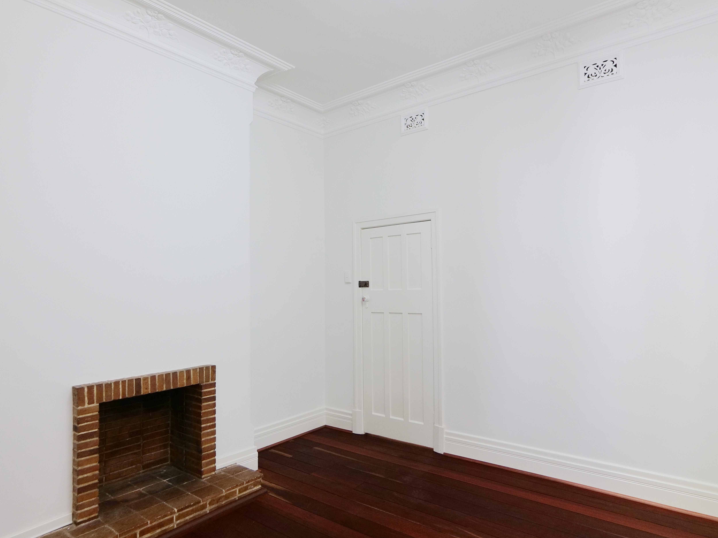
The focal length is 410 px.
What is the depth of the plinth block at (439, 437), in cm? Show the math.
Endpoints: (438, 425), (438, 453)
True span ≈ 24.1 cm
Apparent span = 453 - 425 = 28 px
Depth = focal length · true span / apparent span = 410 · 24.1 / 28 = 352.9 cm
